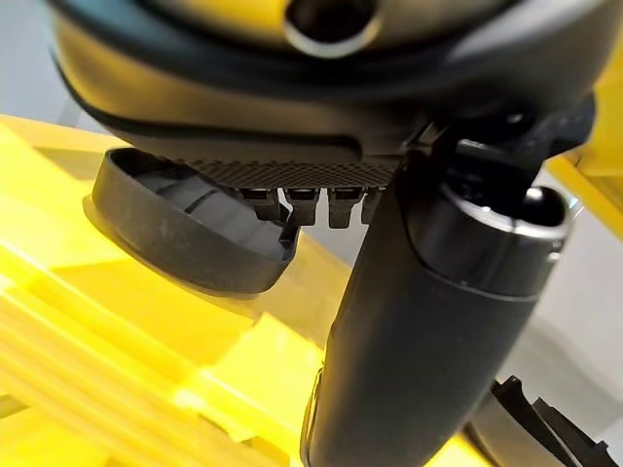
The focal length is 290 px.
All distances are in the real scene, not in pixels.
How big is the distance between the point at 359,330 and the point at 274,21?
0.212 feet

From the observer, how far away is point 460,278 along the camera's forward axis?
0.187ft

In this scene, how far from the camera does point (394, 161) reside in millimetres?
68

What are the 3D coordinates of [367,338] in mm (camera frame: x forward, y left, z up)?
(73, -10, -23)

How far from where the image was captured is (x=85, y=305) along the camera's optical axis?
12.8 centimetres

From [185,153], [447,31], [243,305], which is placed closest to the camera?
[447,31]

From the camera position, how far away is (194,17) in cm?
4.3

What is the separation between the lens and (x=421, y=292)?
0.201ft

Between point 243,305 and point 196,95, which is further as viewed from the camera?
point 243,305

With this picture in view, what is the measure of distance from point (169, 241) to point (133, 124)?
12.6 cm

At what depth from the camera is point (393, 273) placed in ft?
0.21

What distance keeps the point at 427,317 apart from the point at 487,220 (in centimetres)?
2.4

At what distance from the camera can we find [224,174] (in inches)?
3.32

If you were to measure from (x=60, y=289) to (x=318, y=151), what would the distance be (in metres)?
0.14

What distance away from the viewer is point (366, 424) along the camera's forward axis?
81mm

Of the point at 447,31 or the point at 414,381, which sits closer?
the point at 447,31

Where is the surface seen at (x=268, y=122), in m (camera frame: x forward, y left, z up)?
(0.056, 0.011, 0.024)

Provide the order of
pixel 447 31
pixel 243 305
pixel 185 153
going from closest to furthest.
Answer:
pixel 447 31 → pixel 185 153 → pixel 243 305

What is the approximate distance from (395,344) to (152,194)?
16.6cm

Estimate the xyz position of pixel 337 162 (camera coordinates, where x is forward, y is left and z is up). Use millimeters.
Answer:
(71, -3, 20)

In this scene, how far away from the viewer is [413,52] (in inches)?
1.81

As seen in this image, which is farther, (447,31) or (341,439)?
(341,439)
